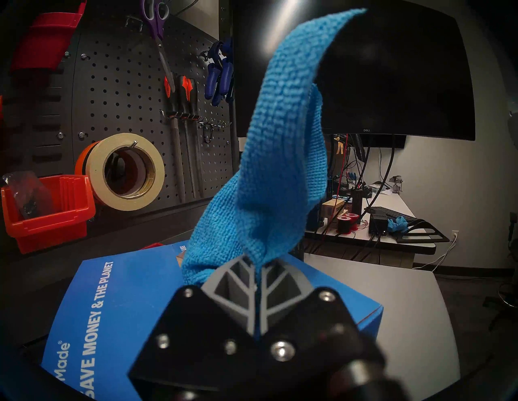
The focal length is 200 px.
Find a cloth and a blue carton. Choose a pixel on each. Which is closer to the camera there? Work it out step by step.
Cloth: at (400, 226), depth ≈ 73.7 cm
Blue carton: at (117, 295), depth ≈ 11.7 cm
Comparison: 11.7 < 73.7
Answer: blue carton
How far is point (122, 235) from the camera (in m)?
0.38
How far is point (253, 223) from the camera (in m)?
0.10
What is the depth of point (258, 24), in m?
0.40
